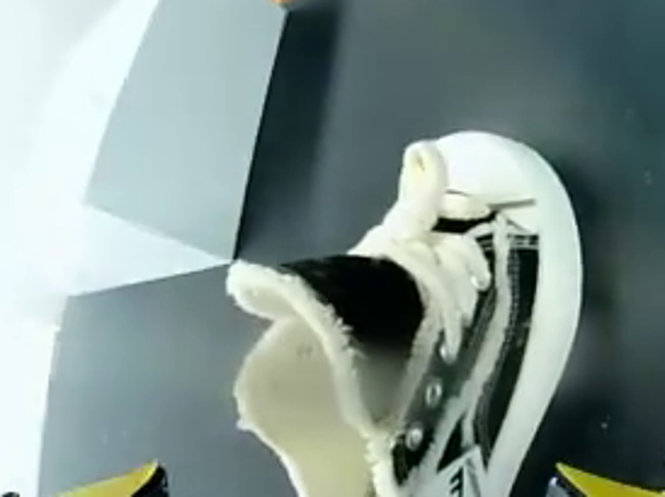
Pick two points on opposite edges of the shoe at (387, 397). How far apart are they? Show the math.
True span ≈ 15.3 cm
Edge pixels: (269, 447), (576, 319)
Apparent span = sqrt((576 - 269)^2 + (447 - 319)^2) = 333 px
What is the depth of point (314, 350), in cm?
22.6
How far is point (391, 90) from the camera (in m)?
0.358
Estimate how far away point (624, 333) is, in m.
0.218
